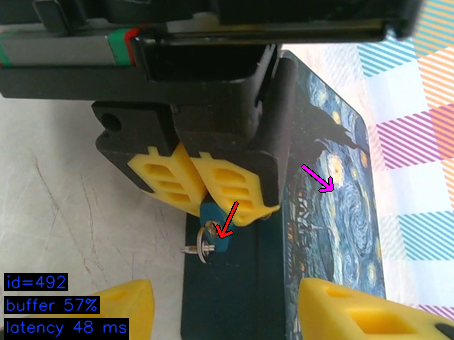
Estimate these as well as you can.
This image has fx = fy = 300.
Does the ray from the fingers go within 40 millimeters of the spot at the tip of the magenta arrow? No.
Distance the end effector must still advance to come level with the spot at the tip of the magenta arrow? About 91 millimeters, forward only.
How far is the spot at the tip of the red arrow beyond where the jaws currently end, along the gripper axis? That'd be 35 millimeters.
